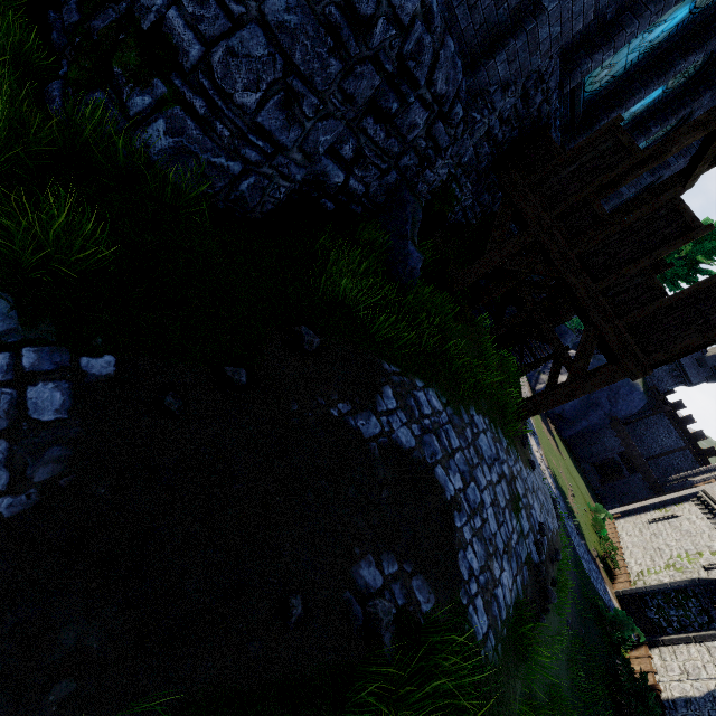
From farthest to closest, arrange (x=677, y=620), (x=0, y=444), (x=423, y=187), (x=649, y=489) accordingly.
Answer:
1. (x=649, y=489)
2. (x=677, y=620)
3. (x=423, y=187)
4. (x=0, y=444)

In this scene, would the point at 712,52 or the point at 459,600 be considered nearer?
the point at 459,600

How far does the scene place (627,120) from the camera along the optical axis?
12.0 metres

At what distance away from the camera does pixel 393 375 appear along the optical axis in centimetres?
518

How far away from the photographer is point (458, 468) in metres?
5.18

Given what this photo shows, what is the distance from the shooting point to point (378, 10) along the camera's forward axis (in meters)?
4.02

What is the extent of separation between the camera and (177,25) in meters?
3.76

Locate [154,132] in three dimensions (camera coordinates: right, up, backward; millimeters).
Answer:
(-2271, 2521, -4004)

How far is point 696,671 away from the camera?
634 inches

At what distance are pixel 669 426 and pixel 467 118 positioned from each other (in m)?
52.3

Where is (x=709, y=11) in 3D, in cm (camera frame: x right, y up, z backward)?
(877, 863, -892)

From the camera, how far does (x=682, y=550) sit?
81.0 ft

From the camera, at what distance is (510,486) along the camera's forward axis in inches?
254

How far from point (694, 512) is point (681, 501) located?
2871 millimetres

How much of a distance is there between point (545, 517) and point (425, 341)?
507 cm

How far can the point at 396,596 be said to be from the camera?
344cm

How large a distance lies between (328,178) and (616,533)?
38.0 meters

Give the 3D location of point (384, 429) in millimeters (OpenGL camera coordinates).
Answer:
(333, -901, -4539)

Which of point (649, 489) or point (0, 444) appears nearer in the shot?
point (0, 444)

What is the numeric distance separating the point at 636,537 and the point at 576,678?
22969mm

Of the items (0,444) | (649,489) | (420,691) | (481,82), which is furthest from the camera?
(649,489)

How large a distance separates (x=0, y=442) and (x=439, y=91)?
7.08 meters

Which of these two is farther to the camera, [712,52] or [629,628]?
[629,628]
